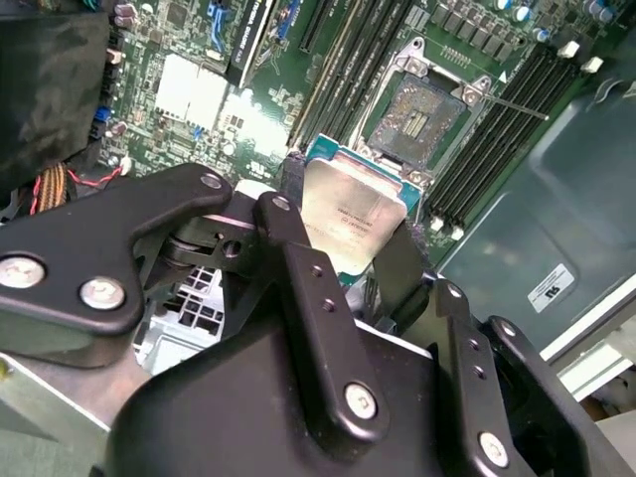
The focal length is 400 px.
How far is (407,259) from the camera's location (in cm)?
13.8

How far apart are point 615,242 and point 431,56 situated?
0.163 meters

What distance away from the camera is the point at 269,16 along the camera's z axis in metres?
0.200

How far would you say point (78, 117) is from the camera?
256 mm

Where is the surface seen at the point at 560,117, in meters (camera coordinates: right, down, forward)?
(0.179, -0.087, 0.286)

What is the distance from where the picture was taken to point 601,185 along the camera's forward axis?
9.13 inches

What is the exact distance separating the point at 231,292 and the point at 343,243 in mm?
61

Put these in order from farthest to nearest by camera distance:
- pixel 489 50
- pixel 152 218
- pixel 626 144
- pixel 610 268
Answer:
pixel 489 50 → pixel 626 144 → pixel 610 268 → pixel 152 218

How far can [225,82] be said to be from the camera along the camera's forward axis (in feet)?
0.918

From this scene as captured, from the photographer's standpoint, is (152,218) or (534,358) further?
(534,358)

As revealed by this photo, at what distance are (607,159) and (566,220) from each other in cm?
4.2

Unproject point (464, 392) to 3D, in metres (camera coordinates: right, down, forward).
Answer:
(0.029, 0.030, 0.075)

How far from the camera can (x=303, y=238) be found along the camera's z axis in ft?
0.324

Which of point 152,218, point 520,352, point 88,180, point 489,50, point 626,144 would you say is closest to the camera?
point 152,218

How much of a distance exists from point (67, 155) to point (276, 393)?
0.274m

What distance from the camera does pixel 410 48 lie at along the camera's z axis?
26.7 cm

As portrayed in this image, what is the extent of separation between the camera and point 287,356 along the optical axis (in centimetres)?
7.2

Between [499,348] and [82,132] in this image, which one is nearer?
[499,348]

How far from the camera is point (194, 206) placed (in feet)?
0.303

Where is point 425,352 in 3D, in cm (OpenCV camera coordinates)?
(2.6, 2.8, 9.4)

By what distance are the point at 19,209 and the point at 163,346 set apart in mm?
147

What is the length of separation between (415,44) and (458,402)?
25.5 cm

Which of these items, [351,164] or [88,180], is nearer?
[351,164]
